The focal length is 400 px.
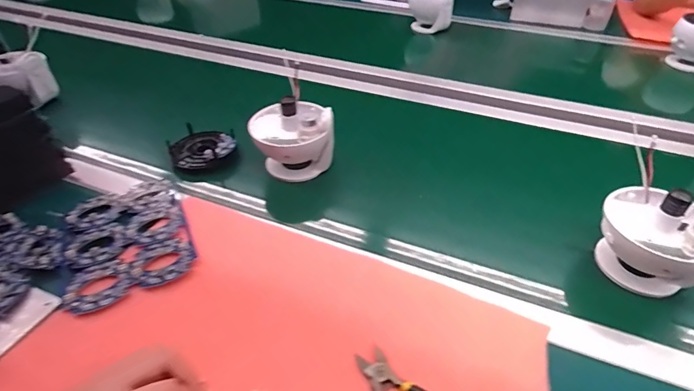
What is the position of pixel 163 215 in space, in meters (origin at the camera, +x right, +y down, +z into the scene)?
(-0.234, 0.025, 0.530)

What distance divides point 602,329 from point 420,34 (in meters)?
0.93

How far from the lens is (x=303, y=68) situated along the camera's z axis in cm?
91.5

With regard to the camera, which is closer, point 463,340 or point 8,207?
point 463,340

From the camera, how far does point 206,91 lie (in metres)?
1.08

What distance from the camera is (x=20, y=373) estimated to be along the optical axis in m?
0.38

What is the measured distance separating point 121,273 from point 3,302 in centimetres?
11.0

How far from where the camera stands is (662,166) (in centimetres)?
76.9

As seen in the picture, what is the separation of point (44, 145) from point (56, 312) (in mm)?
289

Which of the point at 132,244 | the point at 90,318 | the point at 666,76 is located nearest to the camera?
the point at 90,318

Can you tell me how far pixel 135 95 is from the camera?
41.40 inches

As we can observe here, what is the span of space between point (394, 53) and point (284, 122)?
1.03 metres

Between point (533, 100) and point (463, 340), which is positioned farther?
point (533, 100)

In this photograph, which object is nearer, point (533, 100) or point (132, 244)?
point (132, 244)

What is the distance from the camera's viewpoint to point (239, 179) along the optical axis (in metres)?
0.63

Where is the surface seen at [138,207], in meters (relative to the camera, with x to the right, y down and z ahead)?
(-0.272, 0.015, 0.544)

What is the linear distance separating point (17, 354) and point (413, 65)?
0.93 metres

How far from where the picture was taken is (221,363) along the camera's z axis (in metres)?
0.38

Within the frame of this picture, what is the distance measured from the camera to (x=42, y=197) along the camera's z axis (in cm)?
57.1

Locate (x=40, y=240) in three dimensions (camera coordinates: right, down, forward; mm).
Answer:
(-364, 54, 502)

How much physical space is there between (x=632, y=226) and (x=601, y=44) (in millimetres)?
892

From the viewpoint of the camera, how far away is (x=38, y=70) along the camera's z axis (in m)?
0.73

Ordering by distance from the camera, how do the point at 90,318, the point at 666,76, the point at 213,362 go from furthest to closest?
the point at 666,76 > the point at 90,318 > the point at 213,362
